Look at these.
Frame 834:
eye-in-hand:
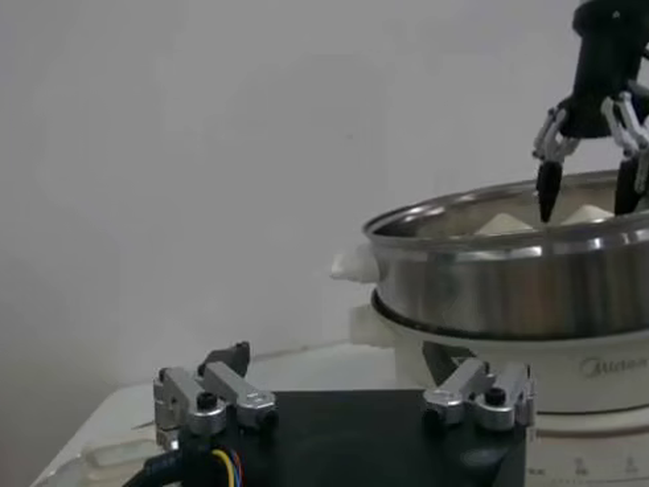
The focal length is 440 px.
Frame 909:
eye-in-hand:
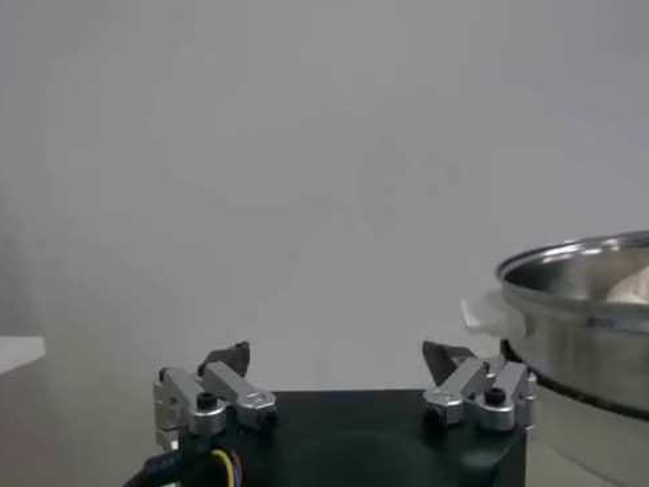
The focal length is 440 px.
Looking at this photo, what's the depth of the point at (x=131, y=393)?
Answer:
around 703 millimetres
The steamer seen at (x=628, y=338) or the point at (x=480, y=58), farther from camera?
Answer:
the point at (x=480, y=58)
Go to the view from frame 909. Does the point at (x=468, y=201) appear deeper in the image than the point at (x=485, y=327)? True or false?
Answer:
true
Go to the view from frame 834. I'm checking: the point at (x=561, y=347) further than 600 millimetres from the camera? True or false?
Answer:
false
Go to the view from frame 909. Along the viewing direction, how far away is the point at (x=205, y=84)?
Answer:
around 637 millimetres
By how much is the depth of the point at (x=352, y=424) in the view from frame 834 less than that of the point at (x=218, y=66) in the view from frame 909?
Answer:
478 millimetres
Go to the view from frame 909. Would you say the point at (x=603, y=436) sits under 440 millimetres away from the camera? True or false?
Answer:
true
